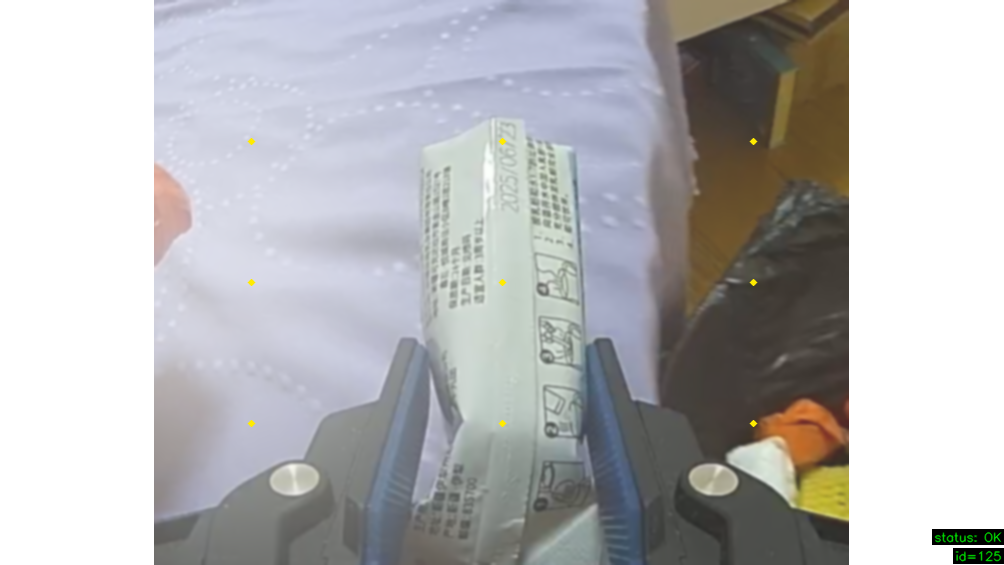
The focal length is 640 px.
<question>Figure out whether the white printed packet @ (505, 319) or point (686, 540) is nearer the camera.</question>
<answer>Point (686, 540).</answer>
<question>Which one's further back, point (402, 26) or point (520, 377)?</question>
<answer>Point (402, 26).</answer>
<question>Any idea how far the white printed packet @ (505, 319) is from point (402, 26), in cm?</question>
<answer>Approximately 22.9 centimetres.</answer>
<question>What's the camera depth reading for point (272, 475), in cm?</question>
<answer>Approximately 8.1 centimetres.</answer>
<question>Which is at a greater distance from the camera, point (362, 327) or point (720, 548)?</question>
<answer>Point (362, 327).</answer>
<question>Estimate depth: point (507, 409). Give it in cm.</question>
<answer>Approximately 10.3 centimetres.</answer>
